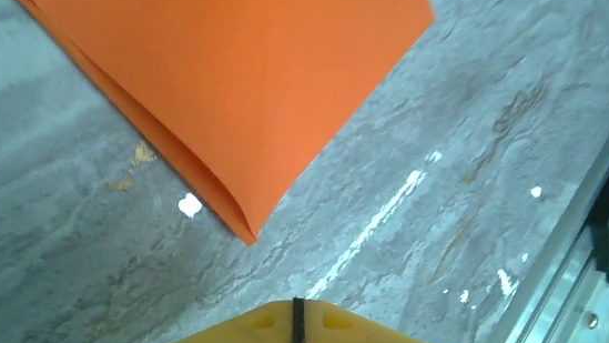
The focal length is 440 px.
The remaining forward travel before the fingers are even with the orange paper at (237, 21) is 3.2 cm.
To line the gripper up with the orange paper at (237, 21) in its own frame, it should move 1.4 cm to the left and 5.8 cm up.
